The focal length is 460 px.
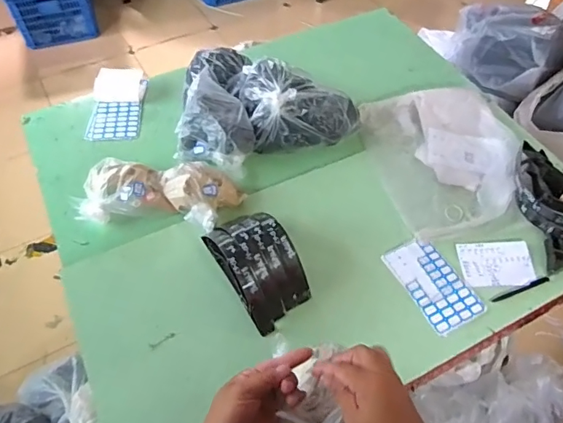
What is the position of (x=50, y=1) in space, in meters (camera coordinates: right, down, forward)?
(-1.231, -1.117, 2.466)

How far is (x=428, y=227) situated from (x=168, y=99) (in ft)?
2.53

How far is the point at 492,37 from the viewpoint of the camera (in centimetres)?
180.2

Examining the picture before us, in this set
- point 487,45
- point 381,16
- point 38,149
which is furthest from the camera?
point 487,45

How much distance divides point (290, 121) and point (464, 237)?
474 mm

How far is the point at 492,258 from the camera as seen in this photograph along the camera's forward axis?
100.5 cm

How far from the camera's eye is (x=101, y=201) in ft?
3.31

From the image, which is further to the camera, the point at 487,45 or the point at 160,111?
the point at 487,45

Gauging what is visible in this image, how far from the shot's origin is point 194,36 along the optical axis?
9.035 feet

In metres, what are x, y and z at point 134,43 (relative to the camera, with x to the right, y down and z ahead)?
(-0.845, -0.966, 2.672)

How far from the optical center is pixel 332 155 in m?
1.17

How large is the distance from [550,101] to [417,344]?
1.37m

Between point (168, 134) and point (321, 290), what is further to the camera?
point (168, 134)

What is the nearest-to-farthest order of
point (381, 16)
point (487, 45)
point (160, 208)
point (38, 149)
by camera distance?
point (160, 208), point (38, 149), point (381, 16), point (487, 45)

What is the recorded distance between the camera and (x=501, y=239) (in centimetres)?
102.6

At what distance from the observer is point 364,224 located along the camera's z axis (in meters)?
1.06

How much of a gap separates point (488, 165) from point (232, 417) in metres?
0.93

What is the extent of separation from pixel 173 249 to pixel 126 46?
2006 millimetres

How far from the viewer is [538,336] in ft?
5.50

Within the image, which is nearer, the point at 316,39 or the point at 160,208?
the point at 160,208

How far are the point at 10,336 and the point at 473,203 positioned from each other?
1.53 metres

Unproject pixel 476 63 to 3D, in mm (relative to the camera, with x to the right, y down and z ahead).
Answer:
(800, -606, 1899)

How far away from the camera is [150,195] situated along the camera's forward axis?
1037 mm
